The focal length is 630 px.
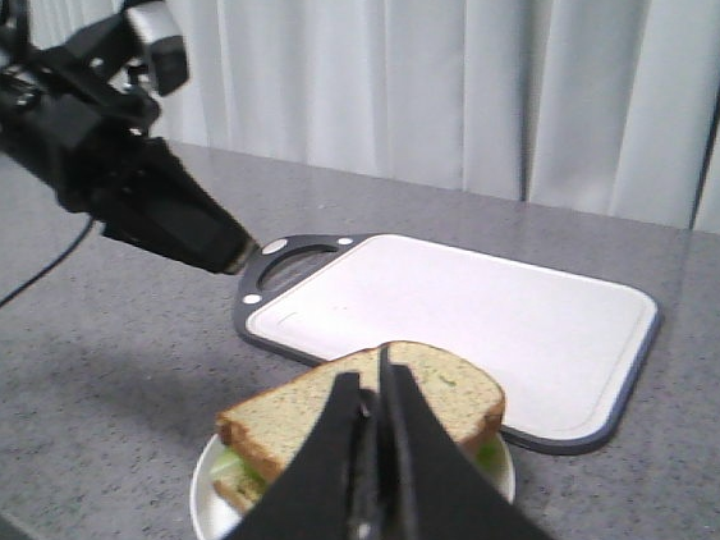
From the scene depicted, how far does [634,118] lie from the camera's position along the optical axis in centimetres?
69.9

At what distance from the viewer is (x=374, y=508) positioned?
3.79 inches

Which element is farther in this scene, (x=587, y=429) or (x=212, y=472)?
(x=587, y=429)

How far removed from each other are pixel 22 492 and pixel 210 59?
2.511 ft

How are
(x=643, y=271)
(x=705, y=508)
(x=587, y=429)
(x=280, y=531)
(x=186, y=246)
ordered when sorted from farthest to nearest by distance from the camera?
(x=643, y=271) > (x=587, y=429) > (x=705, y=508) > (x=186, y=246) > (x=280, y=531)

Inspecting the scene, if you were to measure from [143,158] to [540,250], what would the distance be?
468 millimetres

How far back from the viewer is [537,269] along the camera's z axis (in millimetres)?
625

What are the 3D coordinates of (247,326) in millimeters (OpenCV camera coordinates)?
(-97, 49, 547)

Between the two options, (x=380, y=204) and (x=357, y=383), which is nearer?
(x=357, y=383)

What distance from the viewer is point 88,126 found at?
0.304 metres

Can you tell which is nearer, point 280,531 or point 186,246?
point 280,531

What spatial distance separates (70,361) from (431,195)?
0.496 meters

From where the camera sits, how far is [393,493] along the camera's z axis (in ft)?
0.276

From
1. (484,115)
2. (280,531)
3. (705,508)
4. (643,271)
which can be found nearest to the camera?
(280,531)

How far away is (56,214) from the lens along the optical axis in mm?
820

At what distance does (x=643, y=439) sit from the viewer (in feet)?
1.369

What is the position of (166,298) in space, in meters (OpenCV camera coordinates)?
(-0.185, 0.027, 0.609)

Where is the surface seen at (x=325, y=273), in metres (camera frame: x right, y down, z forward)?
(-0.035, 0.003, 0.632)

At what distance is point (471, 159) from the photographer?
822mm

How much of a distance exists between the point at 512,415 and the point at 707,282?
299 mm

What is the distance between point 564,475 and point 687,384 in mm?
143

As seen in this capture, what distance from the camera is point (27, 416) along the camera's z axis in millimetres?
459

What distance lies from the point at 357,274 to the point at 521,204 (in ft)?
0.937
